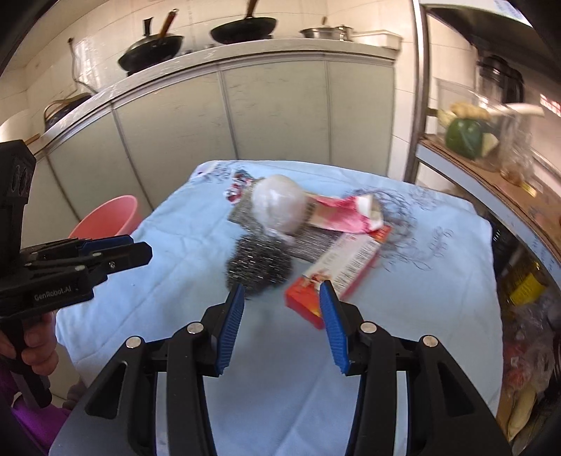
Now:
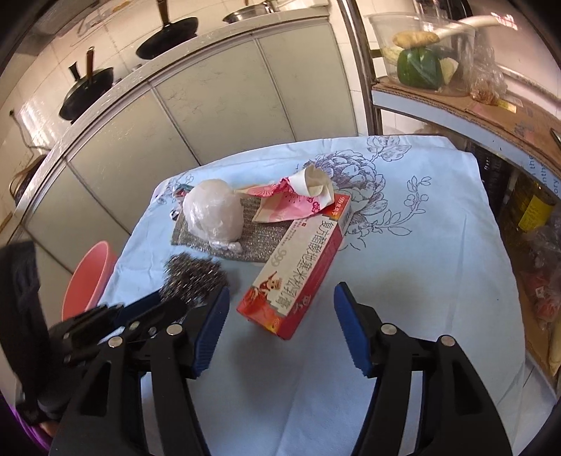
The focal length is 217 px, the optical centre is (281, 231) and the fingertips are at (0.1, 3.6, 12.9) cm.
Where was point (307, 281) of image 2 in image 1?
[351, 282]
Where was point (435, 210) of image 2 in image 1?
[451, 258]
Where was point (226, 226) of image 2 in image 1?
[293, 219]
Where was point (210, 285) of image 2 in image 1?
[278, 266]
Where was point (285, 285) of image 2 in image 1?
[333, 281]
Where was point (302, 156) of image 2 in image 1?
[353, 183]
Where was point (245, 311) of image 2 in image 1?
[296, 295]
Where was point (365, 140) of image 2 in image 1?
[408, 187]
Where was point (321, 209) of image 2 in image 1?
[371, 230]
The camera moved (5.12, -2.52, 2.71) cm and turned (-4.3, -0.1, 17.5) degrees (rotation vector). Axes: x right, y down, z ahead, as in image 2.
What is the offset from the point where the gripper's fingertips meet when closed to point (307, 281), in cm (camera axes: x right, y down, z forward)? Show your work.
Match in image 1: (351, 282)
Lens distortion: too large to triangulate
Depth ≈ 15.4 cm
Right of the camera = (x − centre x) × depth ÷ focal length = (307 − 281) × 15.4 ÷ 217 = 1.8 cm
Down from the camera = (y − centre y) × depth ÷ focal length = (281 − 231) × 15.4 ÷ 217 = 3.5 cm
From the fingertips = (right, down, depth) − fingertips = (1.8, 3.5, 15.4) − (0.1, 3.6, 12.9) = (1.7, -0.1, 2.5) cm
Between the fingers? no
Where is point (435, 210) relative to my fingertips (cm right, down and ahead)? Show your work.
Match in image 1: (451, 258)
Lens distortion: too large to triangulate
Depth ≈ 17.0 cm
Right of the camera ≈ 14.9 cm
Down from the camera ≈ -2.0 cm
From the fingertips = (right, down, depth) − fingertips = (14.9, -2.0, 17.0) − (0.1, 3.6, 12.9) = (14.8, -5.6, 4.1) cm
Between the fingers? no
